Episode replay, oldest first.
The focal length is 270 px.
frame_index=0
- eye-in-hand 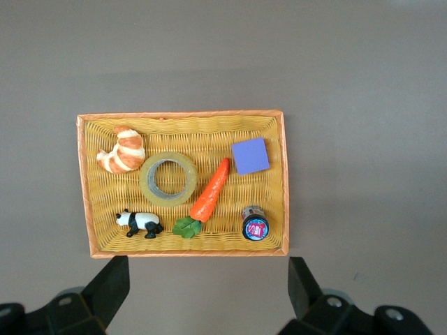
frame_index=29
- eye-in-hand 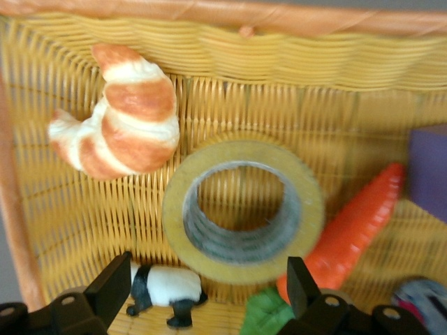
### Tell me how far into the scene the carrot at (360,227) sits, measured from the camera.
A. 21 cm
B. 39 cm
A

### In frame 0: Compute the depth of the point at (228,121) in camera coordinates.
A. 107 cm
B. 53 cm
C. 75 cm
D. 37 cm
B

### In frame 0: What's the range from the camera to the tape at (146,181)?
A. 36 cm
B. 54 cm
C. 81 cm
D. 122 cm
B

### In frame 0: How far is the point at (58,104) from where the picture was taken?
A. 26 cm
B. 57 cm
B

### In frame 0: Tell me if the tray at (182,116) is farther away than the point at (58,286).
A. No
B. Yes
A

